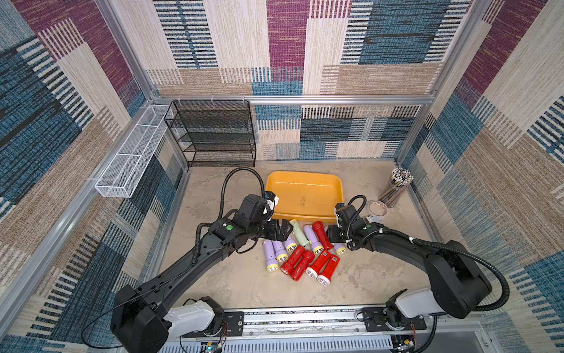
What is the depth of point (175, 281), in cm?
43.9
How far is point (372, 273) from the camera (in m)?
0.854
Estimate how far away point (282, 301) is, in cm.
79.4
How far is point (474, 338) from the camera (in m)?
0.721
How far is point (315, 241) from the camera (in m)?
0.902
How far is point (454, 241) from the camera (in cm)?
48.2
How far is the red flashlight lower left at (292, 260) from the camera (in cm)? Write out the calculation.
Endpoints: (283, 273), (301, 246)
Physical size ≈ 12.3 cm
Size in pixels = sqrt((301 - 283)^2 + (273 - 246)^2) = 32 px
Focal length ≈ 220 px
Distance from the camera = focal length * physical size / size in pixels = 220 * 12.3 / 32 = 84.6 cm
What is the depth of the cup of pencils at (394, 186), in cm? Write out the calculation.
Endpoints: (383, 203), (406, 169)
Physical size ≈ 18.5 cm
Size in pixels = sqrt((406 - 383)^2 + (203 - 169)^2) = 41 px
Distance from the camera = focal length * physical size / size in pixels = 220 * 18.5 / 41 = 99.3 cm
